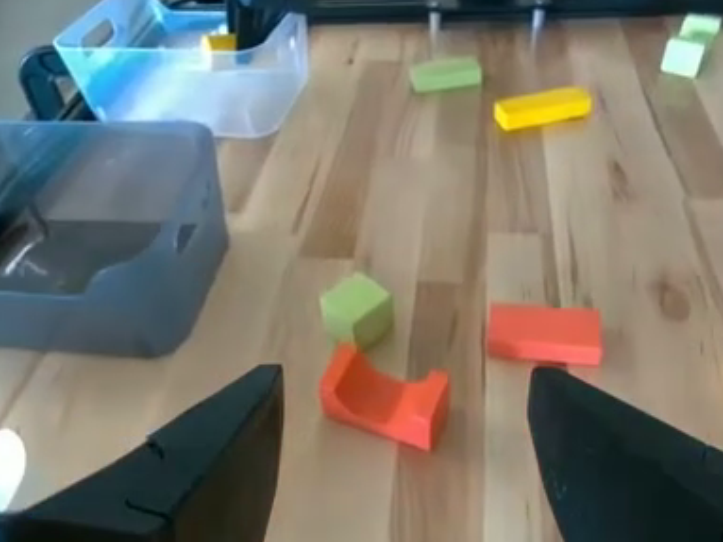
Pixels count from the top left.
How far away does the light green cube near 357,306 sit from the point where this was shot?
roughly 343 millimeters
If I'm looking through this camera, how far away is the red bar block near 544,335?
roughly 333 millimeters
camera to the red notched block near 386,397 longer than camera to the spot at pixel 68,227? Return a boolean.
false
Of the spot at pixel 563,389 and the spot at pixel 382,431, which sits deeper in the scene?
the spot at pixel 382,431
